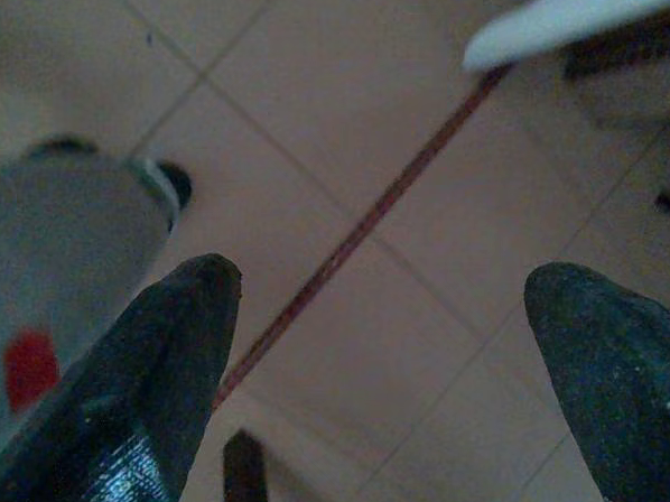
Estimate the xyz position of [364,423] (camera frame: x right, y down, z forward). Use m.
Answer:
(0.048, 0.281, 0.729)

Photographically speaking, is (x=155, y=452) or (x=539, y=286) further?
(x=539, y=286)

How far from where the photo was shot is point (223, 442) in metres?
0.665

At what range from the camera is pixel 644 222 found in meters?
0.838

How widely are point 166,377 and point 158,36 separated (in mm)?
603

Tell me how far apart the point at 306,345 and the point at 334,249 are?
0.503 feet

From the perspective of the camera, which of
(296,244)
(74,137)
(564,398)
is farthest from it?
(296,244)

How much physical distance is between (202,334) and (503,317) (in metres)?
0.763

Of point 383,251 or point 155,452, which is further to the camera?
point 383,251

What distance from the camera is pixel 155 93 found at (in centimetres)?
56.5

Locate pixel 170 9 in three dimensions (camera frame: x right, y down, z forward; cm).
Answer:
(-20.6, -30.2, 55.5)

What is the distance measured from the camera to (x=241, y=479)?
58.2cm

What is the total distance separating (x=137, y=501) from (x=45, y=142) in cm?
60.5

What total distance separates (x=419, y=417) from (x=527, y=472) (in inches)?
11.06

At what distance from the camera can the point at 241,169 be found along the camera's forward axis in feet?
1.998

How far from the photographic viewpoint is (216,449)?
2.183 feet

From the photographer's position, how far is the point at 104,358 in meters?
0.062

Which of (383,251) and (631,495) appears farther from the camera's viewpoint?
(383,251)

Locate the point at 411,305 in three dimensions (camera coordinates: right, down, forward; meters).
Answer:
(0.121, 0.086, 0.713)

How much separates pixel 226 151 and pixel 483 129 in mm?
390

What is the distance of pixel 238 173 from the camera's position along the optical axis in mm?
608

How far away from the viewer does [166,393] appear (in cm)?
6.3

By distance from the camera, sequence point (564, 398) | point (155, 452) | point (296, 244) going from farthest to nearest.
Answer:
point (296, 244)
point (564, 398)
point (155, 452)
